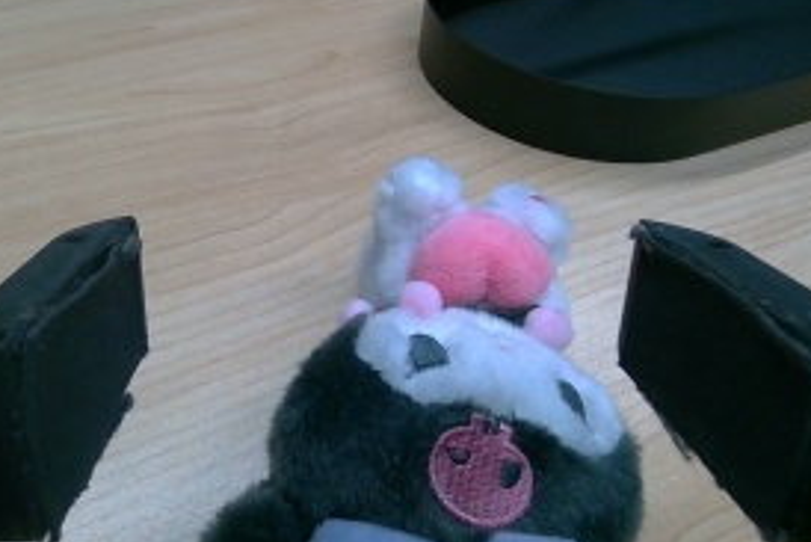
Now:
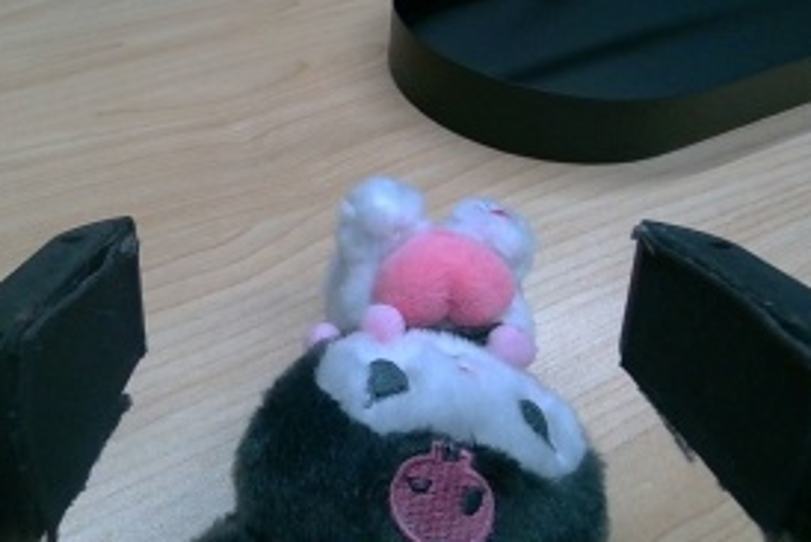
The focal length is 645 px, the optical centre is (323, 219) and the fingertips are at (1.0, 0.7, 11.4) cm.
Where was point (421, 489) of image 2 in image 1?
[461, 460]
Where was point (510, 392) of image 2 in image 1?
[549, 371]
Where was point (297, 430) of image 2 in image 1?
[337, 398]
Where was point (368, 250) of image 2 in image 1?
[406, 229]
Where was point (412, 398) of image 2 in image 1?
[453, 371]
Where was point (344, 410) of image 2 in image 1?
[385, 379]
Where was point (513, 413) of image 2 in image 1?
[552, 391]
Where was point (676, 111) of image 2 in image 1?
[708, 113]
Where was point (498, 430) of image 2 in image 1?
[538, 407]
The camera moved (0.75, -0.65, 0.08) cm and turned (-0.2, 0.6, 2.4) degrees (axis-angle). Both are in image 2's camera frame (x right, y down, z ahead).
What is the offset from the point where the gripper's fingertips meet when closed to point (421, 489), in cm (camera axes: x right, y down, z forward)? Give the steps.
In image 1: (461, 460)
Lens distortion: small
With the camera's turn undone = (461, 460) rotated by (0.2, -0.6, -2.4) degrees = (464, 451)
Parallax in x = 464 - 421 = 43 px
Pixels from centre = 464 - 323 = 141 px
Depth = (focal length * move right - pixels from centre * move ahead) / parallax = (645 * 0.75 - 141 * 0.08) / 43 = (483.75 - 11.28) / 43 = 472.47 / 43 = 11.0 cm
Right of the camera = (x - centre x) * depth / focal length = (421 - 323) * 11.0 / 645 = 1.7 cm
Down from the camera = (y - centre y) * depth / focal length = (489 - 219) * 11.0 / 645 = 4.6 cm
Offset = (right, down, depth) - fingertips = (1.7, 4.6, 11.0) - (1.0, 0.7, 11.4) = (0.7, 3.9, -0.4) cm
Between the fingers? no
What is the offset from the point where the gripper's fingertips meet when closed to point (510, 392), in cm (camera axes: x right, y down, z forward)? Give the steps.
In image 1: (549, 371)
Lens distortion: small
With the camera's turn undone = (549, 371) rotated by (0.2, -0.6, -2.4) degrees = (547, 359)
Parallax in x = 547 - 510 = 37 px
Pixels from centre = 547 - 323 = 224 px
Depth = (focal length * move right - pixels from centre * move ahead) / parallax = (645 * 0.75 - 224 * 0.08) / 37 = (483.75 - 17.92) / 37 = 465.83 / 37 = 12.6 cm
Right of the camera = (x - centre x) * depth / focal length = (510 - 323) * 12.6 / 645 = 3.7 cm
Down from the camera = (y - centre y) * depth / focal length = (392 - 219) * 12.6 / 645 = 3.4 cm
Offset = (right, down, depth) - fingertips = (3.7, 3.4, 12.6) - (1.0, 0.7, 11.4) = (2.7, 2.7, 1.2) cm
Between the fingers? no
